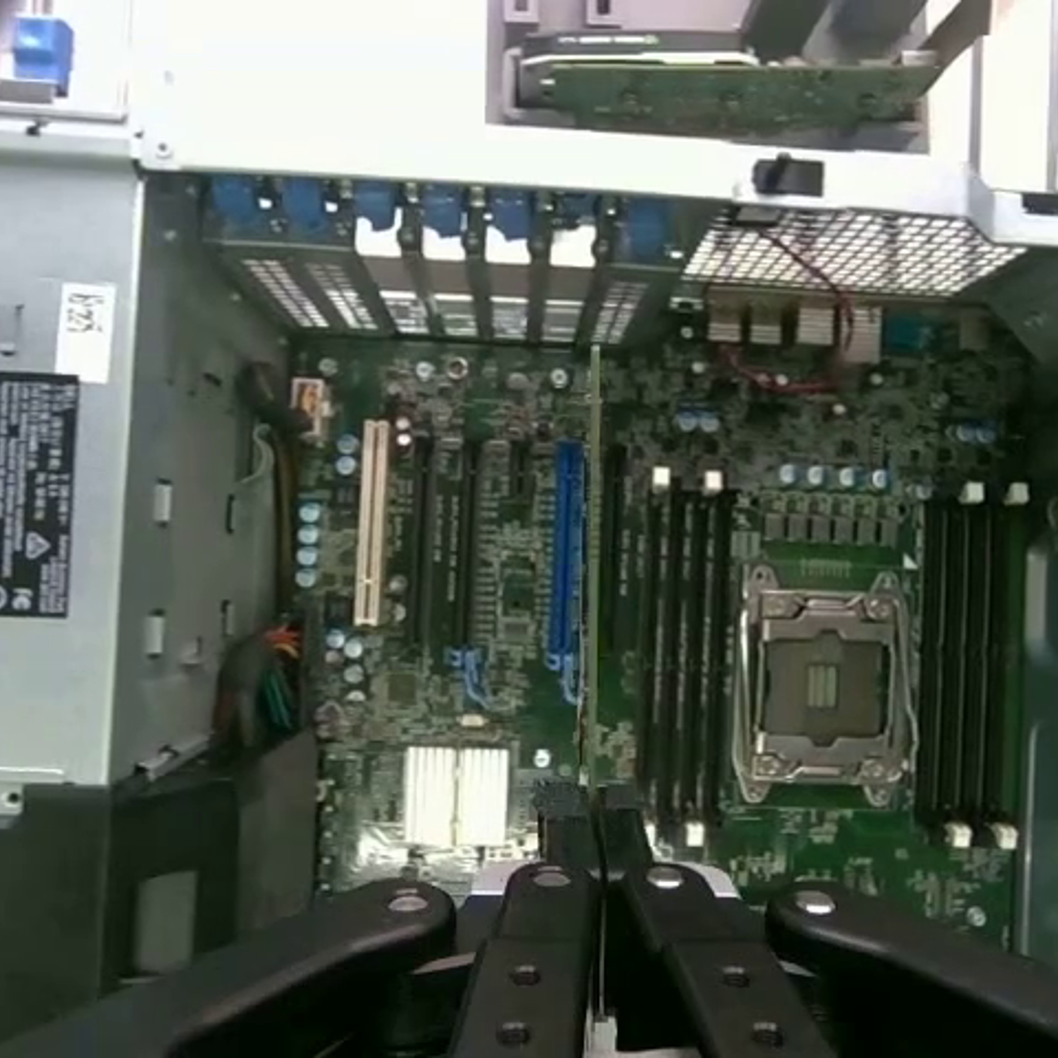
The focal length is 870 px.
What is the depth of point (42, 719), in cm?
22.5
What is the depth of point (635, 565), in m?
0.378
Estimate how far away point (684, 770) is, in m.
0.375
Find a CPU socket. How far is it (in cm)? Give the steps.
Position in the image: (823, 710)
Edges: (824, 782), (827, 590)
Size in pixels = √((827 − 824)² + (782 − 590)²) = 192 px
Actual size ≈ 8.3 cm
Depth = focal length × actual size / size in pixels = 870 × 8.3 / 192 = 37.6 cm
